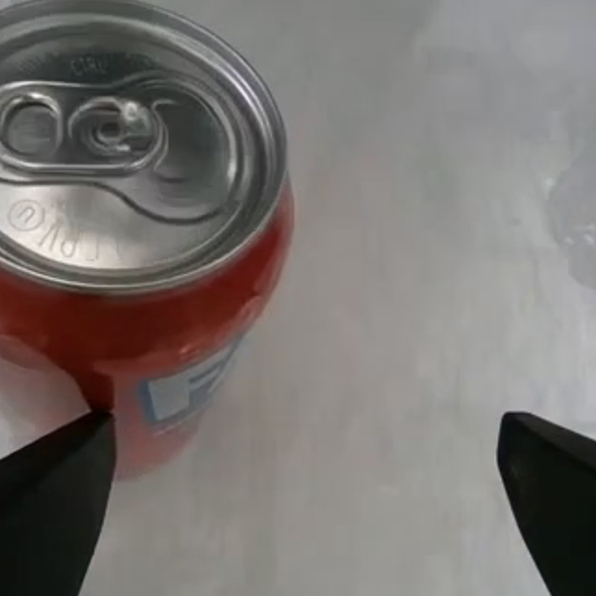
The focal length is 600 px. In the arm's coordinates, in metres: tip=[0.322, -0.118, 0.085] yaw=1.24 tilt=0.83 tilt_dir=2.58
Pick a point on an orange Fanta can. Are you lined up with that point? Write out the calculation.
Orange Fanta can: at (100, 234)
Going straight down, the gripper lands at: (212, 515)
Gap right in the image ≈ -0.039 m
Gap up in the image ≈ 0.015 m
Image right, in the arm's axes = (cos(yaw), sin(yaw)) = (cos(1.24), sin(1.24)) = (0.325, 0.946)
Image up, in the arm's axes = (-sin(yaw), cos(yaw)) = (-0.946, 0.325)
Move = gap right × image right + gap up × image up = -0.039 × (0.325, 0.946) + 0.015 × (-0.946, 0.325) = (-0.027, -0.032) m
Goal = tip + move = (0.322, -0.118) + (-0.027, -0.032) = (0.295, -0.150) m
Distance to move = √((-0.027)² + (-0.032)²) = 0.042 m
Lined up (within 0.02 m)? 0.042 ≥ 0.02, so no
